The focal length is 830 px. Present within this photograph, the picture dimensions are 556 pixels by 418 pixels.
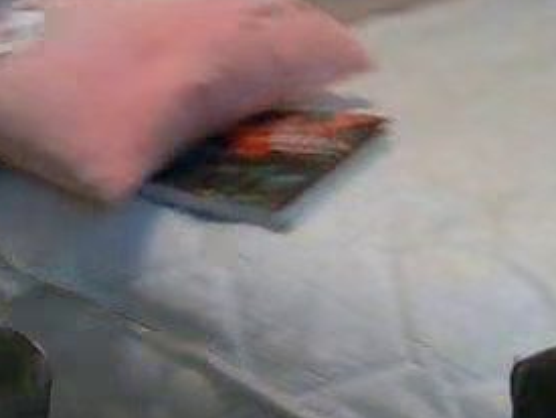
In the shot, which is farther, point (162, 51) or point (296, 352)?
point (162, 51)

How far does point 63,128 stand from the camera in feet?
2.121

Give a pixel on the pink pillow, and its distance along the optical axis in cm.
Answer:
(136, 69), 68.8 cm

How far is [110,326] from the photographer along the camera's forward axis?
0.667m

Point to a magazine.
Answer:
(261, 158)

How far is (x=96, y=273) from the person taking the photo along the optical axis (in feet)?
2.205

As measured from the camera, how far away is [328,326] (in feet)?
1.865

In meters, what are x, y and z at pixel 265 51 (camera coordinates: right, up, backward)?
(-0.013, 0.140, -0.772)

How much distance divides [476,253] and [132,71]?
12.16 inches

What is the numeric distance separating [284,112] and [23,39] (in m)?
0.255

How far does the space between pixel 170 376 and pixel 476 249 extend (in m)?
0.248

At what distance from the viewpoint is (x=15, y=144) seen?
67.0 centimetres

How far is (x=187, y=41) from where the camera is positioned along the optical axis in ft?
2.373

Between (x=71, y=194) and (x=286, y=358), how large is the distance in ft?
0.832

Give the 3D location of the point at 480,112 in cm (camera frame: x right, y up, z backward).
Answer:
(20.1, 9.5, -87.0)

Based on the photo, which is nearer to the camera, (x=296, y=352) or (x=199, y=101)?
(x=296, y=352)

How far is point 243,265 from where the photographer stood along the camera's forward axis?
2.024 ft

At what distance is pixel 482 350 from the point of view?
0.524 m
